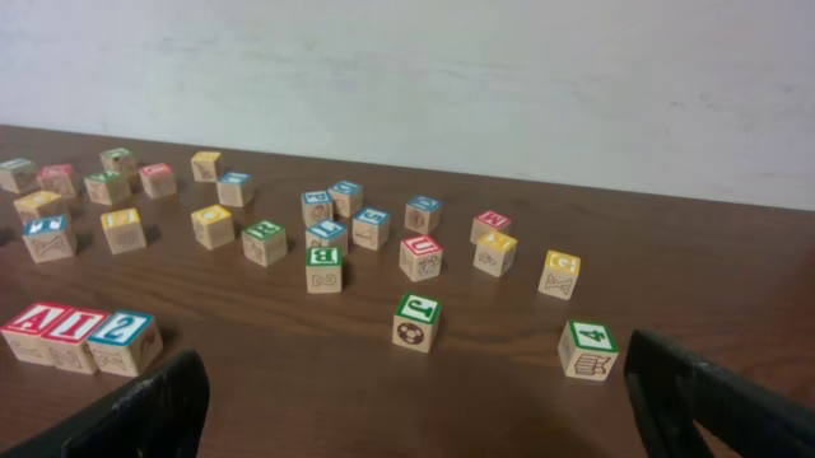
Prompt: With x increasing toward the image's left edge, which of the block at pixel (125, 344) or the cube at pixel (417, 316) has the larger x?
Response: the block

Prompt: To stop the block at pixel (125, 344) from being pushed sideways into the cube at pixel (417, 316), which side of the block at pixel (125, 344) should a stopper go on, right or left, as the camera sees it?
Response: right

